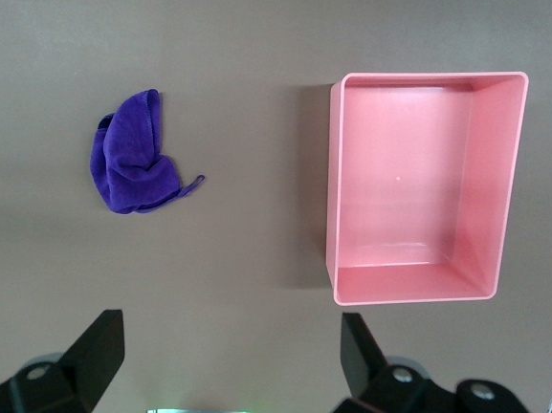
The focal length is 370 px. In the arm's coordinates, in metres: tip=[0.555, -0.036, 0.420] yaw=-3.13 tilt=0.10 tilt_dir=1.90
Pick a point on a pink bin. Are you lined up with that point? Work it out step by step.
Pink bin: pixel (334, 184)
Going straight down, the gripper lands at: (242, 166)
Offset right in the picture ≈ 0.129 m
Offset up in the picture ≈ -0.015 m
Picture right, in the arm's axes = (cos(yaw), sin(yaw)) = (cos(-3.13), sin(-3.13)) = (-1.000, -0.012)
Picture up, in the arm's axes = (-sin(yaw), cos(yaw)) = (0.012, -1.000)
Move = offset right × picture right + offset up × picture up = 0.129 × (-1.000, -0.012) + (-0.015) × (0.012, -1.000) = (-0.129, 0.013) m
Target = tip + move = (0.555, -0.036) + (-0.129, 0.013) = (0.426, -0.023) m
Distance to move = √((-0.129)² + 0.013²) = 0.130 m
Lined up (within 0.02 m)? 0.130 ≥ 0.02, so no
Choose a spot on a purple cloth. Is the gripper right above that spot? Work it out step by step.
Purple cloth: pixel (135, 163)
Going straight down, the gripper lands at: (242, 166)
Offset right in the picture ≈ -0.146 m
Offset up in the picture ≈ 0.016 m
Picture right, in the arm's axes = (cos(yaw), sin(yaw)) = (cos(-3.13), sin(-3.13)) = (-1.000, -0.012)
Picture up, in the arm's axes = (-sin(yaw), cos(yaw)) = (0.012, -1.000)
Move = offset right × picture right + offset up × picture up = -0.146 × (-1.000, -0.012) + 0.016 × (0.012, -1.000) = (0.146, -0.014) m
Target = tip + move = (0.555, -0.036) + (0.146, -0.014) = (0.701, -0.050) m
Distance to move = √(0.146² + (-0.014)²) = 0.147 m
Lined up (within 0.02 m)? 0.147 ≥ 0.02, so no
